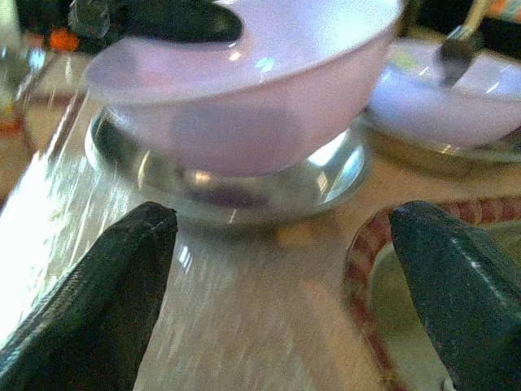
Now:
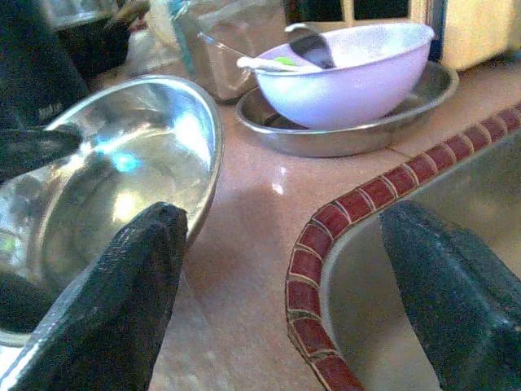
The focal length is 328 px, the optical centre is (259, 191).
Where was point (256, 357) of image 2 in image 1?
[313, 303]
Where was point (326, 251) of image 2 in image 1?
[384, 242]
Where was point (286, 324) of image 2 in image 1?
[343, 288]
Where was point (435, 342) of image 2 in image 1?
on the gripper
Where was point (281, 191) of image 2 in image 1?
hidden
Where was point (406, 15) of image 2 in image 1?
out of view
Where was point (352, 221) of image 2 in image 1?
hidden
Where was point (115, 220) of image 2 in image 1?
hidden
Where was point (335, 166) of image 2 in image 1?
[409, 172]
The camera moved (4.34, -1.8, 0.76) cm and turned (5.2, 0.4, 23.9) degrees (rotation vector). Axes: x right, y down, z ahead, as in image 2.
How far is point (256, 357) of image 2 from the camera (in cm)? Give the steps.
Match in image 1: (313, 303)
Lens distortion: small
Without the rotation = (313, 303) rotated by (-5.2, -0.4, -23.9) degrees = (361, 304)
Parallax in x = 361 - 256 = 105 px
Pixels from centre = 361 - 259 = 102 px
Depth = (focal length * move right - pixels from centre * move ahead) / parallax = (328 * 4.34 - 102 * 0.76) / 105 = (1423.52 - 77.52) / 105 = 1346 / 105 = 12.8 cm
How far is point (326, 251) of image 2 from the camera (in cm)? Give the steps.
Match in image 1: (384, 242)
Lens distortion: small
Without the rotation = (384, 242) rotated by (-5.2, -0.4, -23.9) degrees = (399, 216)
Parallax in x = 399 - 326 = 73 px
Pixels from centre = 399 - 259 = 140 px
Depth = (focal length * move right - pixels from centre * move ahead) / parallax = (328 * 4.34 - 140 * 0.76) / 73 = (1423.52 - 106.4) / 73 = 1317.12 / 73 = 18.0 cm
